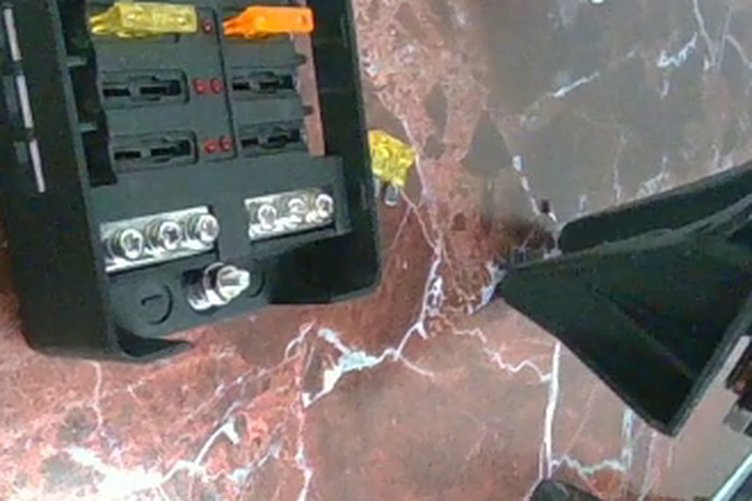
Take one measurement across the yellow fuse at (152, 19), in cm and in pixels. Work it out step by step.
Physical size ≈ 2.1 cm
Opposite edges: (90, 19), (197, 19)
Apparent size = 197 - 90 = 107 px
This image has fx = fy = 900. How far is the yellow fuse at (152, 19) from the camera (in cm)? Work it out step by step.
Distance from the camera = focal length · physical size / apparent size = 900 · 2.1 / 107 = 17.7 cm
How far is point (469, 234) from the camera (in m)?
0.31
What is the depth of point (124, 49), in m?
0.18
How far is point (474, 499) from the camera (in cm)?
32.1
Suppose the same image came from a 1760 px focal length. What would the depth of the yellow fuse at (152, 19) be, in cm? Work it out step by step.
Distance from the camera = focal length · physical size / apparent size = 1760 · 2.1 / 107 = 34.5 cm
